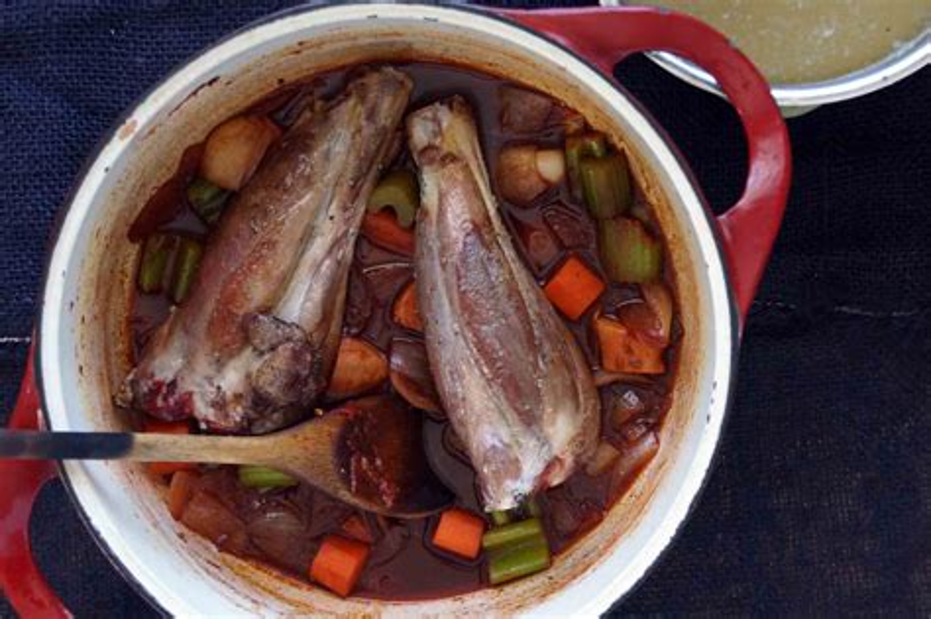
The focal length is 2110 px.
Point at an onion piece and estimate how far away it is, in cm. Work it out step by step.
Pixel: (236, 150)
Opposite edges: (209, 179), (266, 118)
Span in the image = sqrt((266 - 209)**2 + (179 - 118)**2) = 83 px
Physical span ~ 3.5 cm
Distance = focal length * physical span / span in the image = 2110 * 3.5 / 83 = 89.0 cm
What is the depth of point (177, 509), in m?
0.896
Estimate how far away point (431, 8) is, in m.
0.802
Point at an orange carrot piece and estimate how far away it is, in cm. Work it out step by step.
Pixel: (627, 348)
Opposite edges: (596, 329), (662, 372)
Span in the image = sqrt((662 - 596)**2 + (372 - 329)**2) = 79 px
Physical span ~ 3.4 cm
Distance = focal length * physical span / span in the image = 2110 * 3.4 / 79 = 90.8 cm
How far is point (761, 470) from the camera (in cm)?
96.2
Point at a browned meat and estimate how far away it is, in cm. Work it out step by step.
Pixel: (493, 323)
Opposite edges: (427, 111), (541, 488)
Span in the image = sqrt((541 - 427)**2 + (488 - 111)**2) = 394 px
Physical span ~ 16.2 cm
Distance = focal length * physical span / span in the image = 2110 * 16.2 / 394 = 86.8 cm
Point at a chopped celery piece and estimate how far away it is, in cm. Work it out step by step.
Pixel: (185, 268)
Opposite edges: (175, 301), (191, 238)
Span in the image = sqrt((191 - 175)**2 + (301 - 238)**2) = 65 px
Physical span ~ 2.8 cm
Distance = focal length * physical span / span in the image = 2110 * 2.8 / 65 = 90.9 cm
